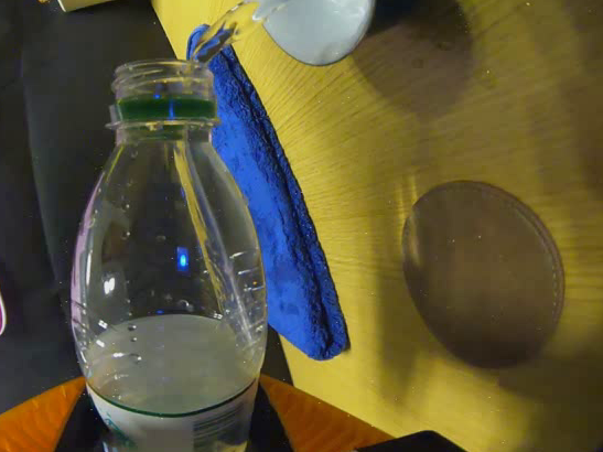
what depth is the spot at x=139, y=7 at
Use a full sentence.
From the viewpoint of this photo, the spot at x=139, y=7 is 45.3 centimetres away.
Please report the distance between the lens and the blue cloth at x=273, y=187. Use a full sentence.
The blue cloth at x=273, y=187 sits 28.8 centimetres from the camera.
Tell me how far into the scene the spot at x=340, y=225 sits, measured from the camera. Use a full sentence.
The spot at x=340, y=225 lies at roughly 24.3 centimetres from the camera.
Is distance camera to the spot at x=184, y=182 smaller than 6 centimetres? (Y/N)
N
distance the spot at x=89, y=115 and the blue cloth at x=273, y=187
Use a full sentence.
Measured point to point, the spot at x=89, y=115 and the blue cloth at x=273, y=187 are 29.2 centimetres apart.
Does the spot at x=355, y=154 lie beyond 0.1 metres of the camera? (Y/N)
Y
